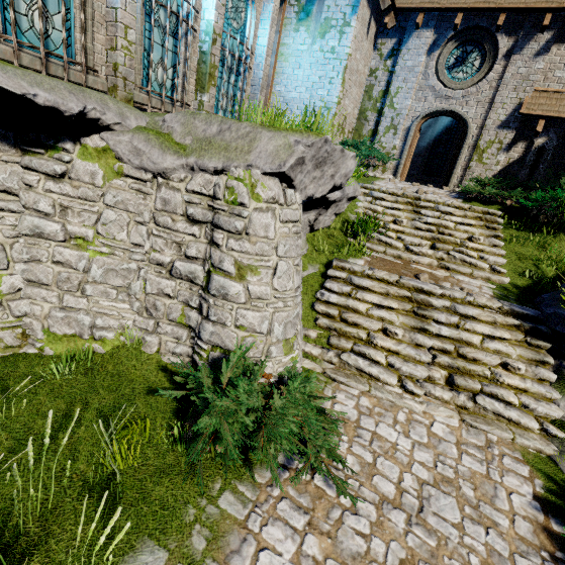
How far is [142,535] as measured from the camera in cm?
313

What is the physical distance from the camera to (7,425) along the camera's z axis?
3.92 metres

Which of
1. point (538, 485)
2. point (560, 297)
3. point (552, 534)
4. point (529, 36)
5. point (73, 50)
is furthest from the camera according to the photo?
point (529, 36)

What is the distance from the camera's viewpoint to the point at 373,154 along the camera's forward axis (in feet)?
39.9

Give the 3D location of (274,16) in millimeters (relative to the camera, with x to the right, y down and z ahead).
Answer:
(-313, -9054, 11352)

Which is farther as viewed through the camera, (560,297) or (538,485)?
(560,297)

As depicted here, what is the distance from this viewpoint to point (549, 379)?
21.3ft

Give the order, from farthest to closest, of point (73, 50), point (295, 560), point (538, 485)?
point (73, 50)
point (538, 485)
point (295, 560)

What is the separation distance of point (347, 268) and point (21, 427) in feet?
22.6

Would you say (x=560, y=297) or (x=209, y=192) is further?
(x=560, y=297)

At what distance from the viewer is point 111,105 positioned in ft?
16.2

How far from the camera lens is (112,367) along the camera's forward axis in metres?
5.28

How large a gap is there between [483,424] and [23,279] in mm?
8209

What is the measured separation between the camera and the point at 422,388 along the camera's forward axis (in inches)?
245

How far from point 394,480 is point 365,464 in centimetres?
43

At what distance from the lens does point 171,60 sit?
8.70 m

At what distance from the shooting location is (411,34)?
13110mm

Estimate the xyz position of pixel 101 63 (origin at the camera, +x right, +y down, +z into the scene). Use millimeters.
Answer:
(-3953, -4763, 7008)

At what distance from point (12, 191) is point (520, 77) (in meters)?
15.6

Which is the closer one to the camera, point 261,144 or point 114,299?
point 261,144

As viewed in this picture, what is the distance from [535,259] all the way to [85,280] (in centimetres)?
1116

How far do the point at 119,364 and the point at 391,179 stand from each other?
1200 cm

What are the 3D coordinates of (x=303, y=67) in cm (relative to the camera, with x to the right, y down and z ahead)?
(74, -794, 1229)
